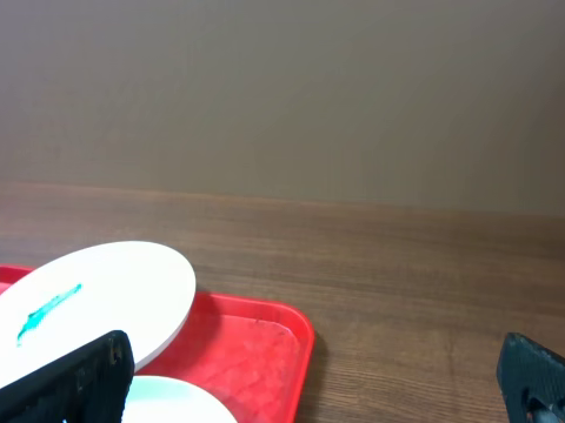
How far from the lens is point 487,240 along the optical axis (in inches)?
19.39

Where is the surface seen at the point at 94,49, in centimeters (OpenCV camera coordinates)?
(-28.6, -24.9, 60.8)

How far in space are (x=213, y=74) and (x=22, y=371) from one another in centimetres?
43.3

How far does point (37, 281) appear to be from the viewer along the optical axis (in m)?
0.397

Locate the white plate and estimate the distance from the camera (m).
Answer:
(84, 307), 0.390 m

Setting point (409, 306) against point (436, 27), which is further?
point (436, 27)

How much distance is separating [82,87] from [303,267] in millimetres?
473

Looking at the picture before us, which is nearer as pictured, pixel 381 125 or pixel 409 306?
pixel 409 306

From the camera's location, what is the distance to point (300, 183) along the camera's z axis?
24.39 inches

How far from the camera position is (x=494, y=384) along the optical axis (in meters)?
0.291

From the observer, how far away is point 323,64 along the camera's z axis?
20.95 inches

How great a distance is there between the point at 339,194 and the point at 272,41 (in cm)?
24.8

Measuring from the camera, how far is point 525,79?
0.475 m

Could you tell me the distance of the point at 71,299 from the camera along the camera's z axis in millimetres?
396

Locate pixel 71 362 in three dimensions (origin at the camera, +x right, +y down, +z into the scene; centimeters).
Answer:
(-4.1, 2.9, 7.8)

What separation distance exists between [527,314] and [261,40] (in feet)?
1.561

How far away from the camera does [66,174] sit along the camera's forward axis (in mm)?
725

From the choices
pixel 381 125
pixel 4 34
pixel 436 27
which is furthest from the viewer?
pixel 4 34
